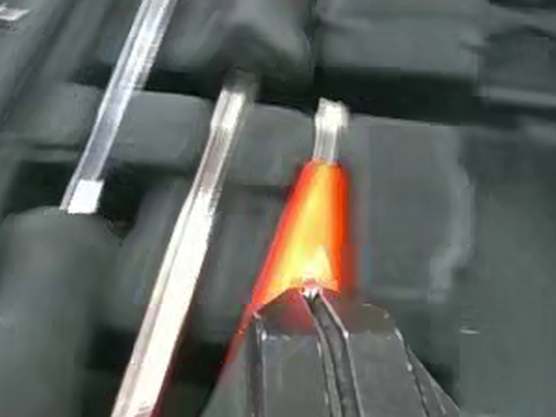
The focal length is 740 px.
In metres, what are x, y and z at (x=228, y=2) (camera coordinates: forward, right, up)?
(0.164, -0.011, 0.044)

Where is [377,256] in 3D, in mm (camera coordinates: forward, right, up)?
(115, 15, -8)

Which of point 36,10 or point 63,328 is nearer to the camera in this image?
point 63,328

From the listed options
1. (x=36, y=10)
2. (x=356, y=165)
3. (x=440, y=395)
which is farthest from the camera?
(x=36, y=10)

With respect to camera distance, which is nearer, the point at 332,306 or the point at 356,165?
the point at 332,306

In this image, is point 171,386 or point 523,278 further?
point 523,278

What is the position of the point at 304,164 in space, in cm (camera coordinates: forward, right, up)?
(13.3, 0.5, 0.8)

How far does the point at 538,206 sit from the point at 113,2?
0.341 ft

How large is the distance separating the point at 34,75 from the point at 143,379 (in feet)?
0.240

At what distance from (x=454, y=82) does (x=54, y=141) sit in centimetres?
8.2

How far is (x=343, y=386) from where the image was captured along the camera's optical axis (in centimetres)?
6.7

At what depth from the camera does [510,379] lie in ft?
0.390

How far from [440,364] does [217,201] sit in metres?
0.046

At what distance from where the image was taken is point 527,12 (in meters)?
0.175

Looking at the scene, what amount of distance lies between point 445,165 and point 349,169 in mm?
16

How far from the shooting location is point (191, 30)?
16.8cm

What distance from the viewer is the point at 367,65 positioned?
15.8 centimetres

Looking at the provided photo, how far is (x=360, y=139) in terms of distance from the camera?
134 mm

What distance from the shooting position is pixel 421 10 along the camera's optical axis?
162 millimetres

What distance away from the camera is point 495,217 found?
14.2 centimetres

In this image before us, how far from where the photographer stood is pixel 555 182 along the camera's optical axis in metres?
0.147

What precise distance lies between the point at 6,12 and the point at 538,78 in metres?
0.113

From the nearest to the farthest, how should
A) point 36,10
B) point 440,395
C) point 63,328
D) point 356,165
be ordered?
1. point 440,395
2. point 63,328
3. point 356,165
4. point 36,10
